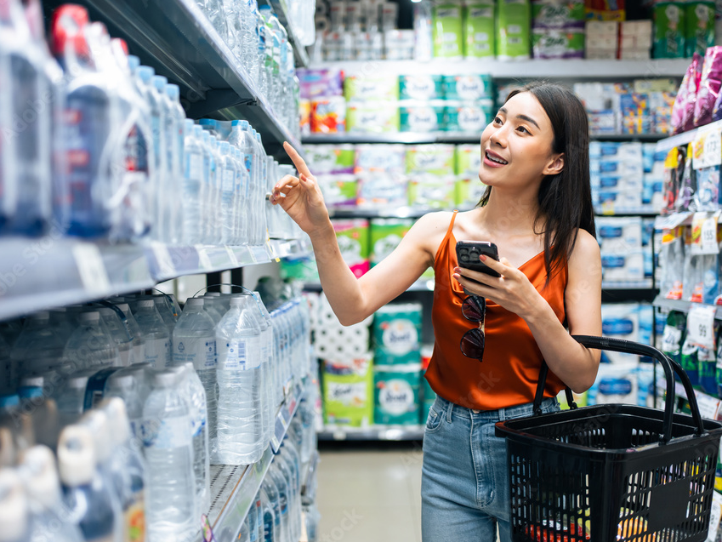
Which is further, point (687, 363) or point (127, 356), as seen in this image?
point (687, 363)

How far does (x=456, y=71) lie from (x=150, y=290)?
3426 mm

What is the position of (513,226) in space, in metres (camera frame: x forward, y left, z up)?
(1.63, -0.42, 0.12)

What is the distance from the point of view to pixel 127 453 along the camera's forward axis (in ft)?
2.64

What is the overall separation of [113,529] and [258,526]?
1.14 m

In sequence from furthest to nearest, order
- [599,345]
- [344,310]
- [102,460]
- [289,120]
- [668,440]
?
[289,120], [344,310], [599,345], [668,440], [102,460]

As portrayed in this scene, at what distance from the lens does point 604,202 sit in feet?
14.5

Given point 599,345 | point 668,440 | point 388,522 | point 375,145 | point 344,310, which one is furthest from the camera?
point 375,145

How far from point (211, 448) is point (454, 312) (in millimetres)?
685

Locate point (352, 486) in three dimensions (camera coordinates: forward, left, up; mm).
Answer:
(3795, 53, -1383)

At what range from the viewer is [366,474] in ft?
13.1

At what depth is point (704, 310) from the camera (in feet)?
8.14

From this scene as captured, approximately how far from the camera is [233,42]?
165 cm

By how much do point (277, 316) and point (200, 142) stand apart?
101 centimetres

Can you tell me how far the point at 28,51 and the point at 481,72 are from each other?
169 inches

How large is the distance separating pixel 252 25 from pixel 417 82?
2721 millimetres

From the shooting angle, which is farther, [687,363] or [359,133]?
[359,133]

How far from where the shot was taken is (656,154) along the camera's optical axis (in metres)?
4.34

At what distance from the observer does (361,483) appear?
383 cm

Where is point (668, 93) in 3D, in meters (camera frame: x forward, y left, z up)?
(4.43, -2.35, 1.36)

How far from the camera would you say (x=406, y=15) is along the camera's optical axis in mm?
5124

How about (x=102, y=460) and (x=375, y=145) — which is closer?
(x=102, y=460)

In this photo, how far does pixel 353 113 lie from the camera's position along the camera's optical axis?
173 inches
